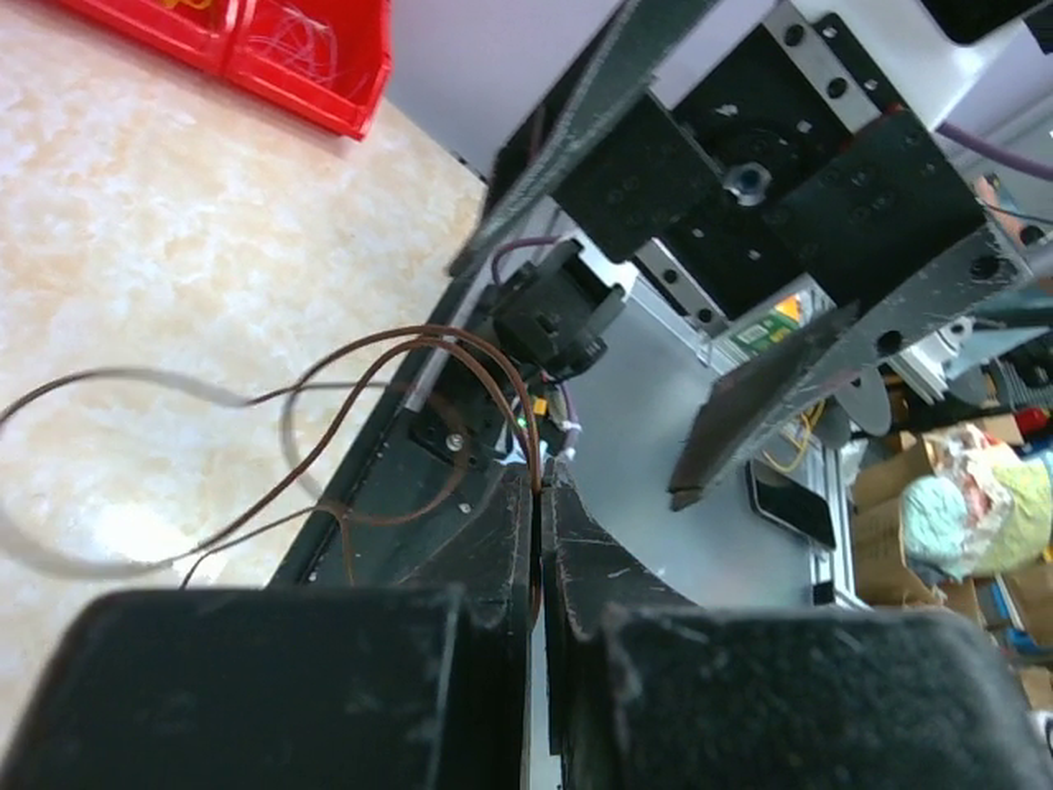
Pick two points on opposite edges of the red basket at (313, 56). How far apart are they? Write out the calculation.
Actual size ≈ 12.1 cm
Opposite edges: (237, 29), (387, 74)
Size in pixels = √((387 − 237)² + (74 − 29)²) = 157 px
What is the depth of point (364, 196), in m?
0.581
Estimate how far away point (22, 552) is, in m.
0.317
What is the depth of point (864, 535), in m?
2.358
